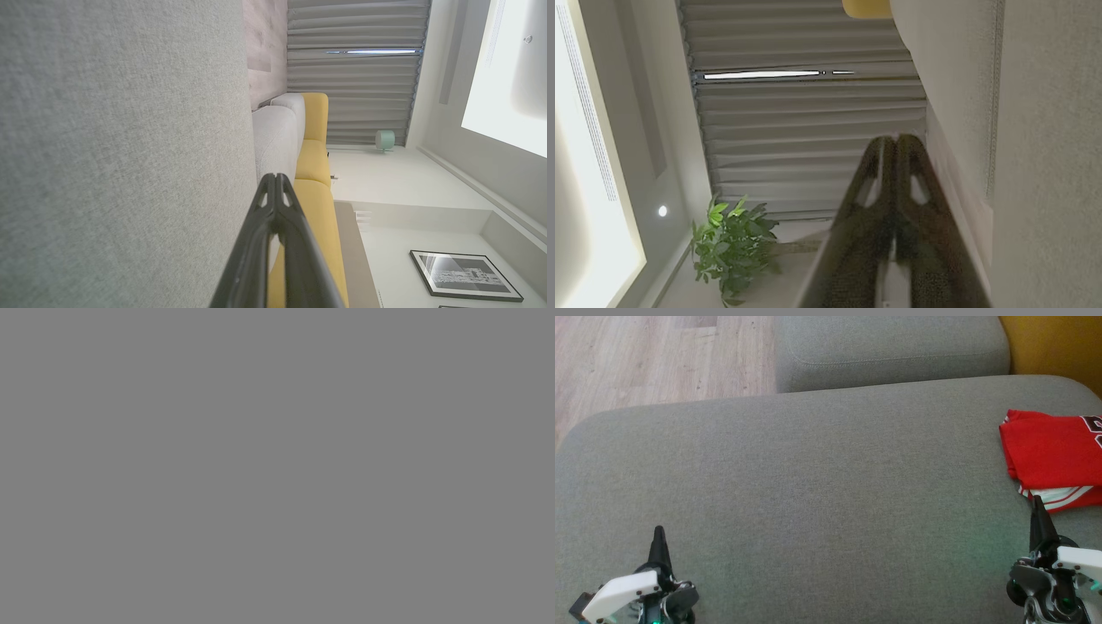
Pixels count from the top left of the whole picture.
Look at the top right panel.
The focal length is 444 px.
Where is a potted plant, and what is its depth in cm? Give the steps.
Position in the image: (733, 248)
Endpoints: (715, 201), (765, 271)
Apparent size = sqrt((765 - 715)^2 + (271 - 201)^2) = 86 px
Physical size: about 69.0 cm
Depth = focal length * physical size / apparent size = 444 * 69.0 / 86 = 356.2 cm
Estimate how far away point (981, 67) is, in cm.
59.1
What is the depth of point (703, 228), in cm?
352.9
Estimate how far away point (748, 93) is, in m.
3.910
